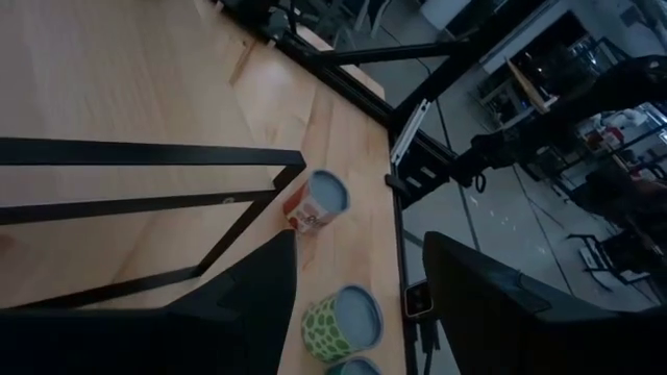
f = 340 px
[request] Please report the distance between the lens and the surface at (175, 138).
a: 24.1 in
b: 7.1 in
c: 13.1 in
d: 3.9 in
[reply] b: 7.1 in
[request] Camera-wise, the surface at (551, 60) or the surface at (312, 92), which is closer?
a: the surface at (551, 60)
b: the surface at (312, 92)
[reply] b: the surface at (312, 92)
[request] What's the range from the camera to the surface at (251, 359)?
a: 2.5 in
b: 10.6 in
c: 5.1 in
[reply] a: 2.5 in
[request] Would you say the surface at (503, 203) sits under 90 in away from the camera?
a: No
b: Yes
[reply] a: No
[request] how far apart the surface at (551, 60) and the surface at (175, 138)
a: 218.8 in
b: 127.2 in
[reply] a: 218.8 in
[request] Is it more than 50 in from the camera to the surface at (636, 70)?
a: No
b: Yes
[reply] a: No
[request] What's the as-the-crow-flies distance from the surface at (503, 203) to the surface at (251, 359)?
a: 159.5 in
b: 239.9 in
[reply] a: 159.5 in
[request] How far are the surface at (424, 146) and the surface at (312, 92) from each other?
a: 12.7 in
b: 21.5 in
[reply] a: 12.7 in
